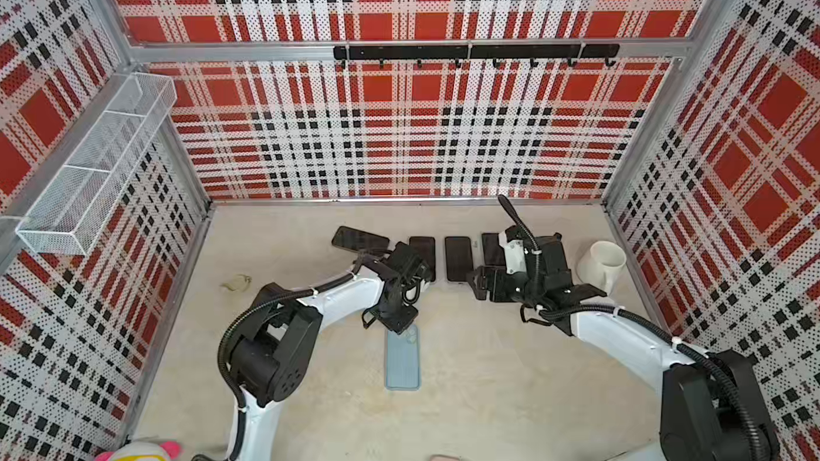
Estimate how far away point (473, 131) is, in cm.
111.6
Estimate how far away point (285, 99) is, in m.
1.026
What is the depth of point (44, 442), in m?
0.701
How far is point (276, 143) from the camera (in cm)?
113.6
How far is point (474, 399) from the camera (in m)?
0.878
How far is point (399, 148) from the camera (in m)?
1.159
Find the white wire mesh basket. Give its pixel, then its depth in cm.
(86, 190), 72.8 cm
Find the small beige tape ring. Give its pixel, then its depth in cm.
(241, 281), 104.5 cm
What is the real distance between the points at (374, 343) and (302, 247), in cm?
33.7
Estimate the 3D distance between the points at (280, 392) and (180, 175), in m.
0.819
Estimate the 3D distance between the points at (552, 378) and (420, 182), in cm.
64.1
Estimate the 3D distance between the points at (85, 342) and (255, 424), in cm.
45.2
